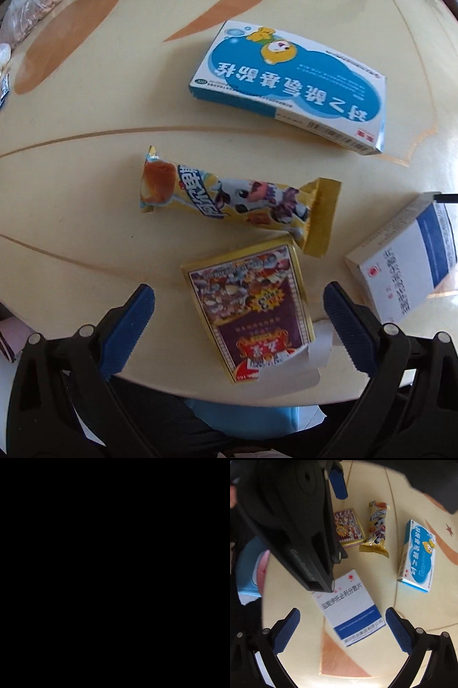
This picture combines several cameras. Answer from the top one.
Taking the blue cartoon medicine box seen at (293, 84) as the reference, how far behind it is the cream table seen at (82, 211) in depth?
It's 4.4 centimetres deeper.
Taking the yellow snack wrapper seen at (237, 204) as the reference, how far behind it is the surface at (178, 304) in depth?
It's 3.8 centimetres deeper.
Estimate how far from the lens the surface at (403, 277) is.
Its depth is about 9.8 centimetres.
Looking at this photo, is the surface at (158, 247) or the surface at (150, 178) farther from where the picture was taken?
The surface at (158, 247) is the farther one.
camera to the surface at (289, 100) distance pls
Roughly 9.4 centimetres.
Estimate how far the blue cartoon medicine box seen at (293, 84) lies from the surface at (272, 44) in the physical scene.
Straight line: 3.3 centimetres.
